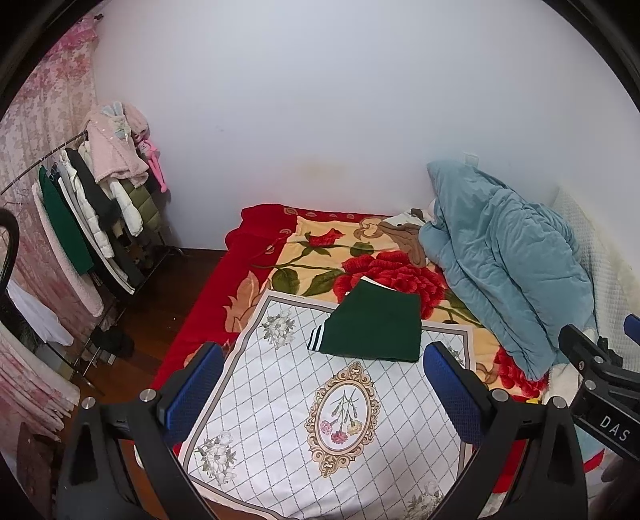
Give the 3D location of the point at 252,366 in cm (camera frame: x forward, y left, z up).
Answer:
(69.5, 20.6, -29.1)

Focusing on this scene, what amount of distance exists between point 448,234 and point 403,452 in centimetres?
82.7

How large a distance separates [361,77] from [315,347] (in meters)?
1.078

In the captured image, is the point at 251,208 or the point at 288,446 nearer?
the point at 288,446

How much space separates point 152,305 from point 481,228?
192.4 centimetres

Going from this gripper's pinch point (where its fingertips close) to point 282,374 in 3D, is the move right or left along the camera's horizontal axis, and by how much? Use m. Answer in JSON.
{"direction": "left", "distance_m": 0.108}

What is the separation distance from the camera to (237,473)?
1.460 feet

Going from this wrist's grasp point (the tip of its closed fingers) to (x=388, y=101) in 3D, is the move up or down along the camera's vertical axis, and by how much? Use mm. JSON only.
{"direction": "up", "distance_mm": 769}

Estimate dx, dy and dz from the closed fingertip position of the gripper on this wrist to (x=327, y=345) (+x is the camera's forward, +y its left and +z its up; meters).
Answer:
(0.583, -0.024, -0.184)

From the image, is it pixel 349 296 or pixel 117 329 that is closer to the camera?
pixel 349 296

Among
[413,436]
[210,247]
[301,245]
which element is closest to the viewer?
[413,436]

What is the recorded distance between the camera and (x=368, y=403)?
592 mm

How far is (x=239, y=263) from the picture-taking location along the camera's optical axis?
104.3 cm

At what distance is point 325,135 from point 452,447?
1280 mm

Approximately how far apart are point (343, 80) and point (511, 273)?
1008 mm

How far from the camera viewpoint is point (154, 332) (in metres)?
1.260

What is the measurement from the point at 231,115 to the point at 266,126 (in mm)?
203

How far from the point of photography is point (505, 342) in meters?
0.645

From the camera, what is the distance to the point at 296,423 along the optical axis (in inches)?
22.03

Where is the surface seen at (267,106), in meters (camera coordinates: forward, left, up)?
(0.961, 0.247, 0.781)

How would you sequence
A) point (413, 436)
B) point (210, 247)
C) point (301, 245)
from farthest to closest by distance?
point (210, 247)
point (301, 245)
point (413, 436)

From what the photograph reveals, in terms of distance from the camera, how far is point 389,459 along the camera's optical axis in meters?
0.459

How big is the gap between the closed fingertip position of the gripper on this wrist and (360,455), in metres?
0.557

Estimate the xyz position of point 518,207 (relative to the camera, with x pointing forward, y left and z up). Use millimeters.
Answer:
(674, -743, 237)

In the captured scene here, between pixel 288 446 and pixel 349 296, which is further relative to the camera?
pixel 349 296

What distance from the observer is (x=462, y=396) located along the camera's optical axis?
7.6cm

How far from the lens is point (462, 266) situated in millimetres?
809
